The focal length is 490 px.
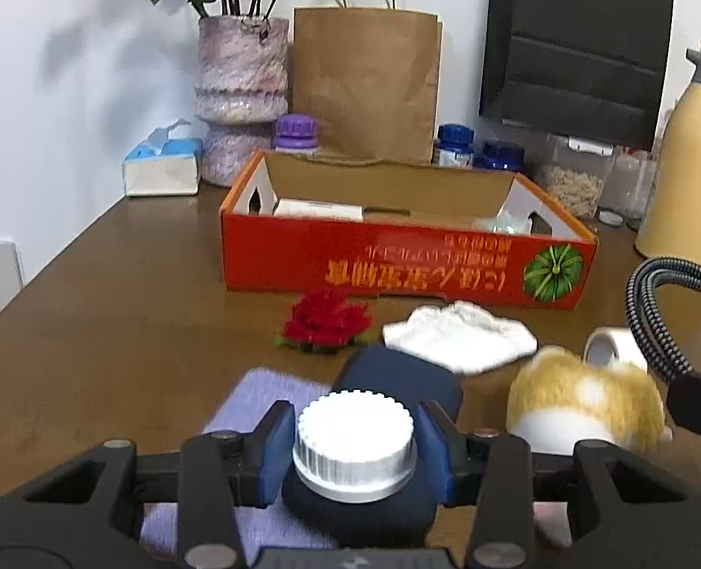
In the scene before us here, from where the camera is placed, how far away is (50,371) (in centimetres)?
29.0

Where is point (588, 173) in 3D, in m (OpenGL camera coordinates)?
(0.352, 0.166, -0.660)

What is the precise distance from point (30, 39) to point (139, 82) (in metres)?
0.24

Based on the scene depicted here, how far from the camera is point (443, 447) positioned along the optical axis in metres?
0.11

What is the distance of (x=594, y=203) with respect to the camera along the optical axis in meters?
0.68

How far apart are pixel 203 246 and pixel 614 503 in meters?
0.46

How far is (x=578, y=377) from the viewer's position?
241mm

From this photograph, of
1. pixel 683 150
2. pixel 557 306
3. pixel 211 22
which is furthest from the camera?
pixel 211 22

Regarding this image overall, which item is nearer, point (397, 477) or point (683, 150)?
point (397, 477)

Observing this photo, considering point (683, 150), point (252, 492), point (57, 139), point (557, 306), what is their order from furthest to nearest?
point (57, 139)
point (683, 150)
point (557, 306)
point (252, 492)

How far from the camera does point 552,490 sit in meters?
0.10

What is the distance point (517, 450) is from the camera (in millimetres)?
93

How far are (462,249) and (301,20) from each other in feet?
1.43

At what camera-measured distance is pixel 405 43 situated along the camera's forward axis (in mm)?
610

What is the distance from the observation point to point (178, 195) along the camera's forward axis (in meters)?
0.62

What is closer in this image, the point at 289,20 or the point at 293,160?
the point at 293,160

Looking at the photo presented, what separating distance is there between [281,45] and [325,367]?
0.46 m

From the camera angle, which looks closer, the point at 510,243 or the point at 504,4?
the point at 510,243

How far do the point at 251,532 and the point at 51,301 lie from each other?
288mm

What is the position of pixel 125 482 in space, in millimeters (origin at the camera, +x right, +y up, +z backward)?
(-42, -37, -80)

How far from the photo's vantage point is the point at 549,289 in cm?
41.4

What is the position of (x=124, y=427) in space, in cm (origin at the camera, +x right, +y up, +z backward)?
(-13.1, -8.3, -25.6)

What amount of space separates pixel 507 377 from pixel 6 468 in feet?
1.07
